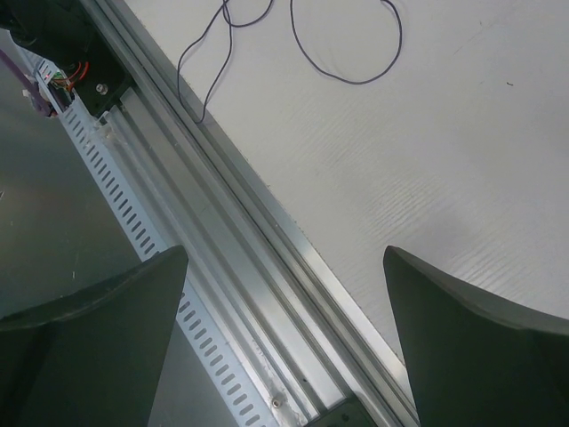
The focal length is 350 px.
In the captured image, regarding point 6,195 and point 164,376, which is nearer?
point 164,376

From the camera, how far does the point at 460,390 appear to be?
0.279 ft

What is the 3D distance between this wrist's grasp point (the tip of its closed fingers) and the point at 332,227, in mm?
169

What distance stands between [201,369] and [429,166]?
290 millimetres

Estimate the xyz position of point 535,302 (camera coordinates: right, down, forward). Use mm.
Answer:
(184, 62, 253)

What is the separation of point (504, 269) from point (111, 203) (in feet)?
1.33

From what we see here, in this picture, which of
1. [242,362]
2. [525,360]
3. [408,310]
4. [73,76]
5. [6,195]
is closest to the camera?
[525,360]

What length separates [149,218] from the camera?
38.6 centimetres

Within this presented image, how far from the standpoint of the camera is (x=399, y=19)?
0.30 metres

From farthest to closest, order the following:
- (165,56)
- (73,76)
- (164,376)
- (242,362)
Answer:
(73,76), (165,56), (164,376), (242,362)

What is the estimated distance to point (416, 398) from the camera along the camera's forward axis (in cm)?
11.4

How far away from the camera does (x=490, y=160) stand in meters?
0.27

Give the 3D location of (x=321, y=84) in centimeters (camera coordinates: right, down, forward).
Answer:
(3.4, -12.5, 32.5)

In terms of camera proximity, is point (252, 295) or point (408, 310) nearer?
point (408, 310)

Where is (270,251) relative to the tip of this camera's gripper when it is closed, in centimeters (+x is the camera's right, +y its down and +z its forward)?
(-1.3, 1.4, 18.4)

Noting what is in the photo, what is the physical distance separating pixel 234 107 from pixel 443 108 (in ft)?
0.65

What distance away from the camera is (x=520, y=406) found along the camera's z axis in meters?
0.07

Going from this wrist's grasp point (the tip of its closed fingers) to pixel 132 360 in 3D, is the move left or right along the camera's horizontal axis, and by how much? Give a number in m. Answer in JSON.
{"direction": "left", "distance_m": 0.043}

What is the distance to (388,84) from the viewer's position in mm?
303

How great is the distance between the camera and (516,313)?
7.9cm

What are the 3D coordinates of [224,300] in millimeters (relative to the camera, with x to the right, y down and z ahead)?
(-61, 81, 344)

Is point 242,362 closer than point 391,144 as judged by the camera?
No

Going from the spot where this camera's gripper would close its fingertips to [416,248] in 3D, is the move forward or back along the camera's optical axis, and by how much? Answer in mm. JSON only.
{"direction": "forward", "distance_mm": 136}

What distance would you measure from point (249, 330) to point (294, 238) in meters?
0.10

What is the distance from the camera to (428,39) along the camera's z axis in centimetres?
29.3

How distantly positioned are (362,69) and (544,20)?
0.454 ft

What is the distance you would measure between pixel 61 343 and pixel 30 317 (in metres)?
0.01
